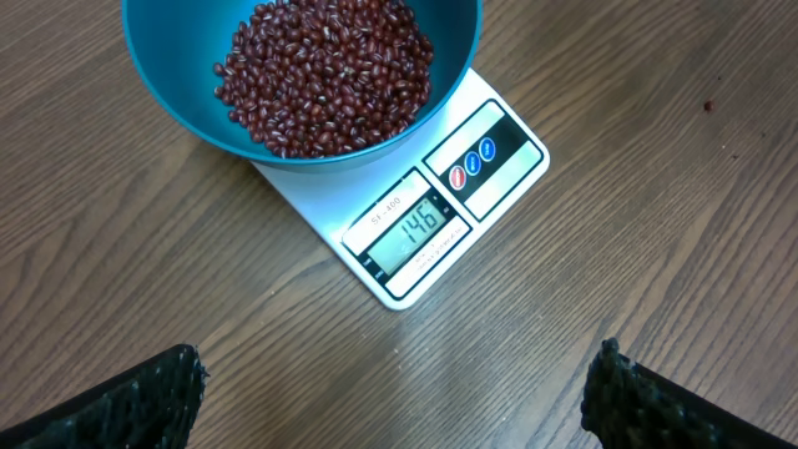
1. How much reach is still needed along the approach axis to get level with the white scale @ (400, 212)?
16.5 centimetres
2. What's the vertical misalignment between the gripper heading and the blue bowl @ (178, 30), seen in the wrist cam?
7.2 centimetres up
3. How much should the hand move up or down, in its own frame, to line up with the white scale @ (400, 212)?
3.4 centimetres down
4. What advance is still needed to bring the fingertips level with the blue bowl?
16.7 centimetres
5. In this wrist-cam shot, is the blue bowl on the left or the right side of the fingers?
Left
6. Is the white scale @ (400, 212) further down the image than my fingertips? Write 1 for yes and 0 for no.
0
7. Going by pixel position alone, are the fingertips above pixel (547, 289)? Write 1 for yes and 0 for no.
0
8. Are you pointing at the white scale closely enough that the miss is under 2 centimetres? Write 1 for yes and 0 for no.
0
